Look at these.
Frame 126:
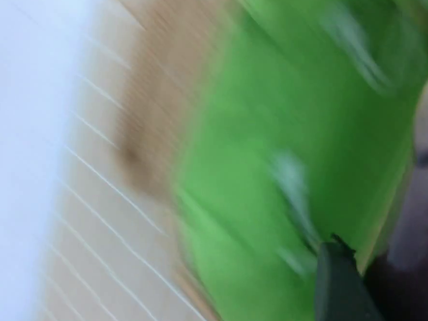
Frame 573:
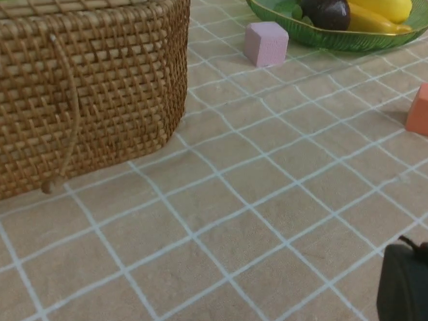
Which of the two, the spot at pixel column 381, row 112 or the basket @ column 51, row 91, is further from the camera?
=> spot at pixel column 381, row 112
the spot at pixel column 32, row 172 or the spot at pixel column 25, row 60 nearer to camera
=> spot at pixel column 25, row 60
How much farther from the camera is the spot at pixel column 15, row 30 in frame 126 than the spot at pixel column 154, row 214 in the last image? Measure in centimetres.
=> 22.7
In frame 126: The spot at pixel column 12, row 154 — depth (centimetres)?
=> 58.4
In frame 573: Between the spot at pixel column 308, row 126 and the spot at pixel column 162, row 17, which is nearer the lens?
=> spot at pixel column 162, row 17
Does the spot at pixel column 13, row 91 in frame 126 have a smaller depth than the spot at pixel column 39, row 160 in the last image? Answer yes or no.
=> No.
